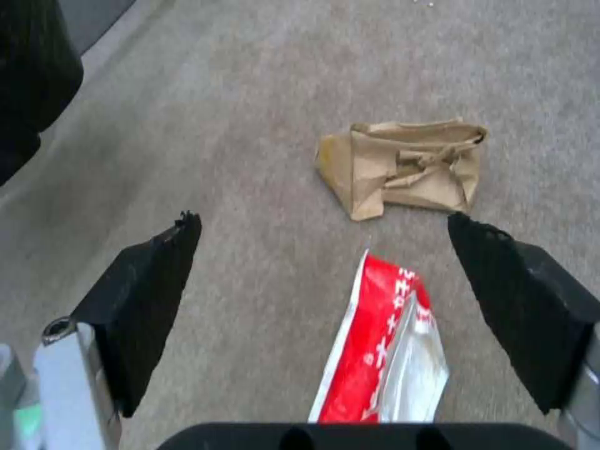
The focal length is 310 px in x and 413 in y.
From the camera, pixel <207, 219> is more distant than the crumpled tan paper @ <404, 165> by 5.4 centimeters.
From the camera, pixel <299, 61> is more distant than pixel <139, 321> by 42.5 centimeters.
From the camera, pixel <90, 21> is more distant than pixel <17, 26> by 45.3 centimeters.
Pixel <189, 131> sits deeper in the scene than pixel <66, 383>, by 41.6 centimeters.
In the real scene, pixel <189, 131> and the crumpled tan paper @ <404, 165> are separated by 32.6 centimeters, point to point.
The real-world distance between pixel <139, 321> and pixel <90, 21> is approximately 79.6 centimeters.
